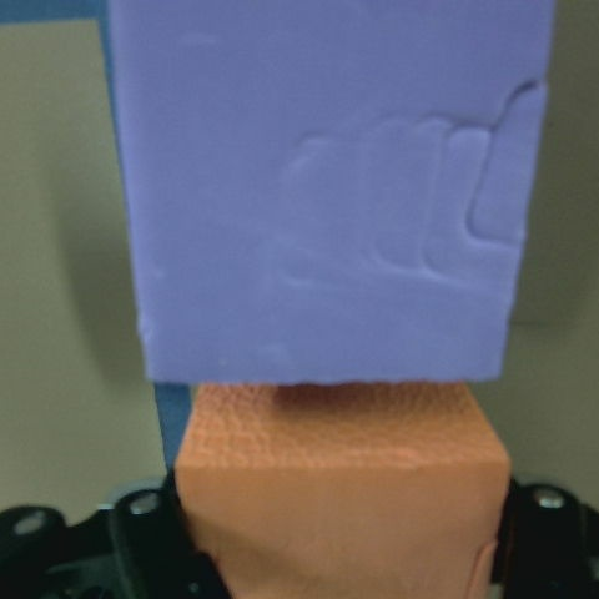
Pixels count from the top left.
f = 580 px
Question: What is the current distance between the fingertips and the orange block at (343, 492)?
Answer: 2.1 in.

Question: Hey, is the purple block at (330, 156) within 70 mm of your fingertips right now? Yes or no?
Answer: No.

